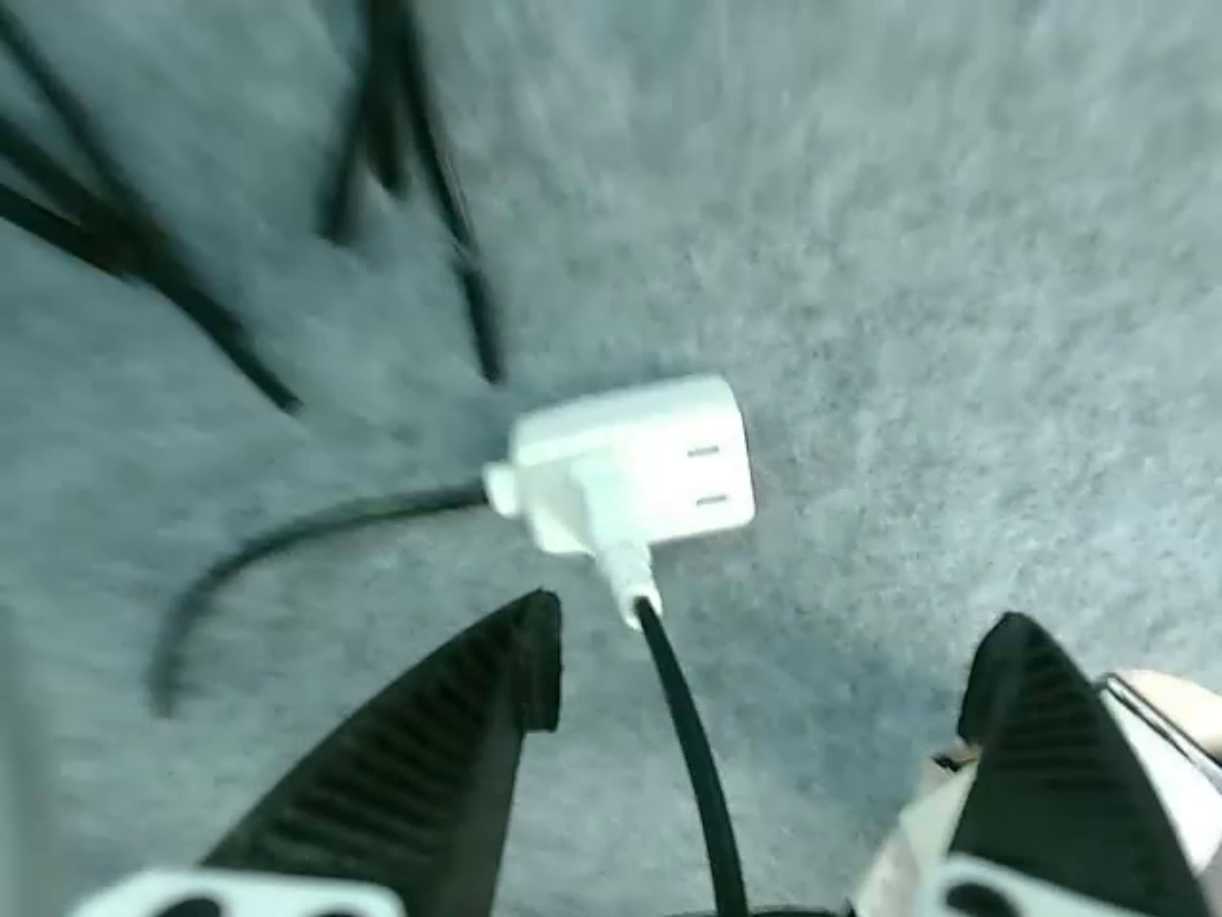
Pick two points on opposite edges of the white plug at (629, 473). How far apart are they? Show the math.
Physical size ≈ 5.5 cm
Opposite edges: (551, 553), (722, 379)
Size in pixels = √((722 - 551)² + (553 - 379)²) = 244 px
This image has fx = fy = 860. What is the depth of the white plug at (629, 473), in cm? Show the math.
Distance = focal length × physical size / size in pixels = 860 × 5.5 / 244 = 19.4 cm
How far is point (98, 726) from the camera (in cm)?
23.1
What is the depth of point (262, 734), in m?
0.24
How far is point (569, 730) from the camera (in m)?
0.24
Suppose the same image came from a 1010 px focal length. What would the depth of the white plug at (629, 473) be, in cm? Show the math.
Distance = focal length × physical size / size in pixels = 1010 × 5.5 / 244 = 22.8 cm
